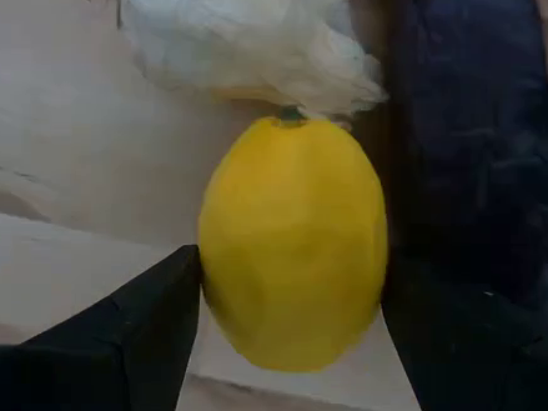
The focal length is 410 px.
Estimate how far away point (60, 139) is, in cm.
12.4
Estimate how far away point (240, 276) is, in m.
0.093
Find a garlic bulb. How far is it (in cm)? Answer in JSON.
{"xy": [231, 29], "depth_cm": 8.5}
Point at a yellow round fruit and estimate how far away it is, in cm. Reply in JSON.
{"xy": [291, 241], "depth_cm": 8.8}
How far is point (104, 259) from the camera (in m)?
0.134
